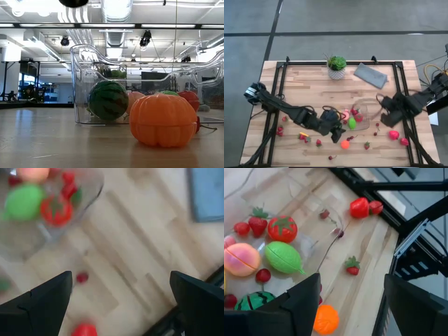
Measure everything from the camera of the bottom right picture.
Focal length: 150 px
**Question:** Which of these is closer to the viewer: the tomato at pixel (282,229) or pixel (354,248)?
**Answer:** the tomato at pixel (282,229)

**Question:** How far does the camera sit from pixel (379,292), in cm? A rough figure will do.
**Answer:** roughly 40 cm

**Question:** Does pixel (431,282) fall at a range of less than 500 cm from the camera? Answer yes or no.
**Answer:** yes

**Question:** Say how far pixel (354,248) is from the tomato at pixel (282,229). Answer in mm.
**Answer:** roughly 204 mm

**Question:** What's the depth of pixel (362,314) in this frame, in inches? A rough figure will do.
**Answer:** roughly 14 in

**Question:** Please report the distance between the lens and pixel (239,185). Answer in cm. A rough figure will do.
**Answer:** roughly 32 cm

